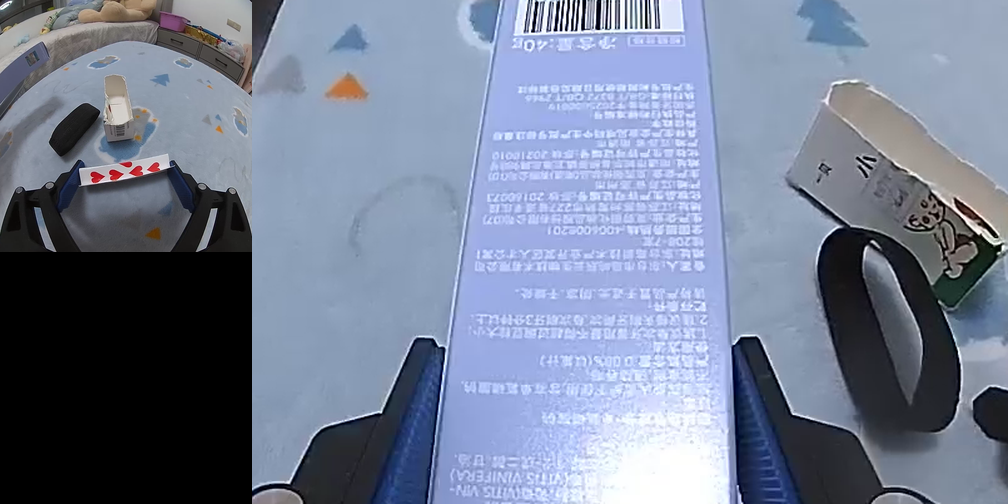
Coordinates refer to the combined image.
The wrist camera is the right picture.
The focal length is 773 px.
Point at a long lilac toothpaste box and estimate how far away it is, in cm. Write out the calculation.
Position in the image: (594, 336)
Endpoints: (442, 382), (732, 382)
Size in pixels = 732 - 442 = 290 px
True size ≈ 4.2 cm
Depth = focal length * true size / size in pixels = 773 * 4.2 / 290 = 11.2 cm
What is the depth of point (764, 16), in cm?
34.5
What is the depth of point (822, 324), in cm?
23.5
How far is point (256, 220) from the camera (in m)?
0.231
